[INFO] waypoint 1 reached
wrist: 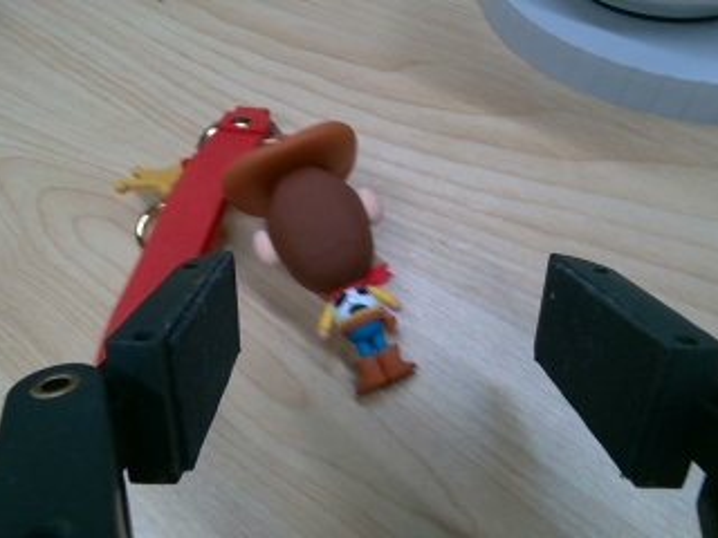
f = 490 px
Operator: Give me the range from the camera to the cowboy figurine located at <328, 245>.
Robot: 12.2 centimetres.
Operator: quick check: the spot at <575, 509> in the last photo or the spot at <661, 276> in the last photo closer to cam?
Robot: The spot at <575, 509> in the last photo.
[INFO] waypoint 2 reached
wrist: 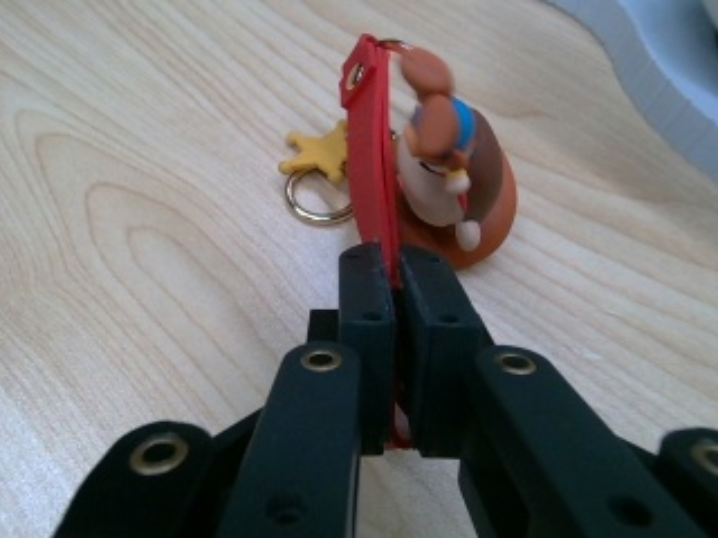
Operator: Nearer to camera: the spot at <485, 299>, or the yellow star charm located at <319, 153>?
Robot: The spot at <485, 299>.
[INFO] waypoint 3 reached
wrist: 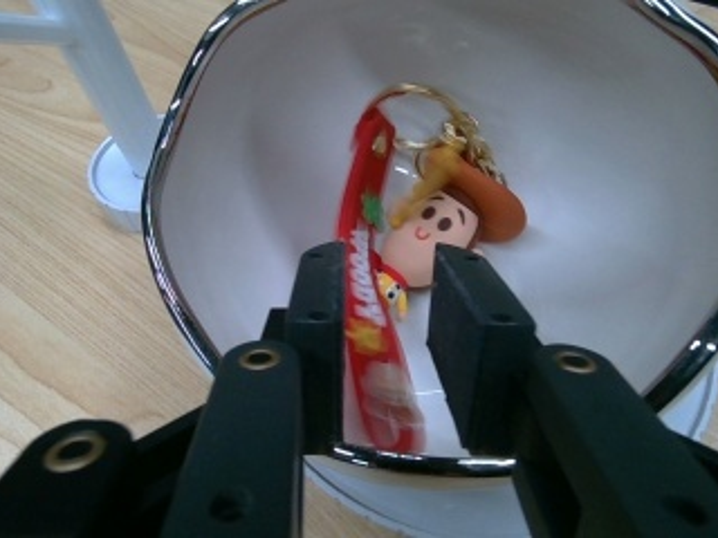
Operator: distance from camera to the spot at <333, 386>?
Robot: 7.7 centimetres.
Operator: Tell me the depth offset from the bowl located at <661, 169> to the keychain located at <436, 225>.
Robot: 3.3 centimetres.
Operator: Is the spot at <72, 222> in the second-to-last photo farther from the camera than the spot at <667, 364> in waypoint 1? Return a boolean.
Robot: True
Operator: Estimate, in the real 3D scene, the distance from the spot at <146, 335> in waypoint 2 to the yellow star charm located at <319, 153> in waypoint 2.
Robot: 7.3 centimetres.
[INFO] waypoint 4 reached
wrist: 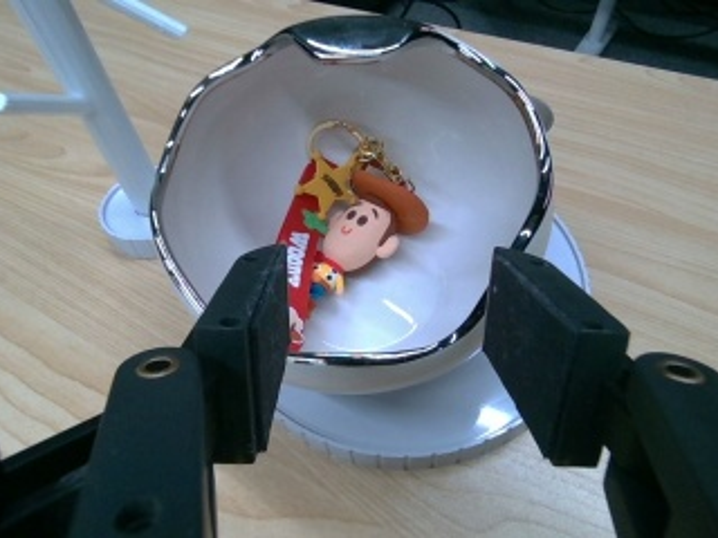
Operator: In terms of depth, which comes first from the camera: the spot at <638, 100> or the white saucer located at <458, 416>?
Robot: The white saucer located at <458, 416>.
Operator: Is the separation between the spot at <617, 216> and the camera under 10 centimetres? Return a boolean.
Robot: False
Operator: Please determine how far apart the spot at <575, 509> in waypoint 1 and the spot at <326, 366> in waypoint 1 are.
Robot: 6.5 centimetres.
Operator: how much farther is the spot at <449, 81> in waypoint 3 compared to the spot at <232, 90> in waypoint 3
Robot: 3.1 centimetres.
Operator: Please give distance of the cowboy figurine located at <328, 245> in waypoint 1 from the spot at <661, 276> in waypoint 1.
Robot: 9.1 centimetres.
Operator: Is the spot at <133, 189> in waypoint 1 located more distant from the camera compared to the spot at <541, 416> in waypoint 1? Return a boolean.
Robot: True
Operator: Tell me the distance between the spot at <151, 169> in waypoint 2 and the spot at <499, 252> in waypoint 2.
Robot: 10.6 centimetres.
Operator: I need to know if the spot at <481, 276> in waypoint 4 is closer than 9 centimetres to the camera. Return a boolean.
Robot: False
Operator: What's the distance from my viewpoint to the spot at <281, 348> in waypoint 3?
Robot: 7.2 centimetres.
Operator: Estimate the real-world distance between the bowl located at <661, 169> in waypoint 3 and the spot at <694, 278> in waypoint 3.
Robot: 3.4 centimetres.
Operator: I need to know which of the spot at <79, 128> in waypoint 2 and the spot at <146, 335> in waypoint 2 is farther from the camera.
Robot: The spot at <79, 128> in waypoint 2.
